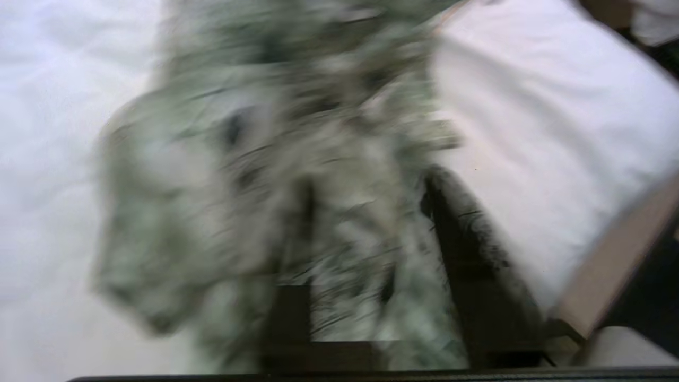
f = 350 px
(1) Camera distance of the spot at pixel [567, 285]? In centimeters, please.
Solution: 35.7 centimeters
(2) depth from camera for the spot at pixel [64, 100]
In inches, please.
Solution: 13.6 inches
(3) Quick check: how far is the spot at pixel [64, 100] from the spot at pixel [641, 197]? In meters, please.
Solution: 0.629 meters
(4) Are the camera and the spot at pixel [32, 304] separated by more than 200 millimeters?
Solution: yes
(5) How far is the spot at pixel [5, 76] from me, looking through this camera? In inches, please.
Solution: 13.8 inches
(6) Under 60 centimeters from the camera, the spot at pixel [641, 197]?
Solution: yes
